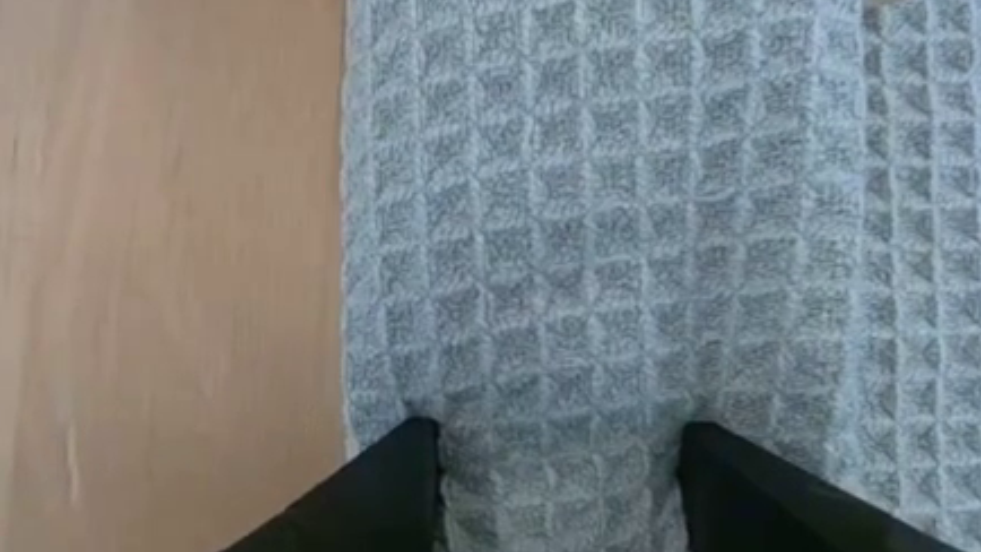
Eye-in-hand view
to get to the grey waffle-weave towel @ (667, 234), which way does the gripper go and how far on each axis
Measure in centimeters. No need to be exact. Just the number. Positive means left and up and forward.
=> [-2, 3, 1]
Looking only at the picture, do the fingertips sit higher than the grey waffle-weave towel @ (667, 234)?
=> no
